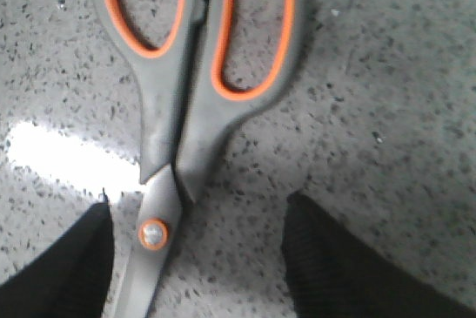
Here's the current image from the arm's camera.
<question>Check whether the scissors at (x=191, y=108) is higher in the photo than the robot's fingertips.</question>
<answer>Yes</answer>
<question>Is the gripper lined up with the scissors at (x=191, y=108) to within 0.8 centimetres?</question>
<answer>No</answer>
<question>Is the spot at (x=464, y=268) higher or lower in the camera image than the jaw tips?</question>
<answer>Lower</answer>
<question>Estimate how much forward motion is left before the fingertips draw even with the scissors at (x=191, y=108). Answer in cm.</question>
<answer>4.4 centimetres</answer>
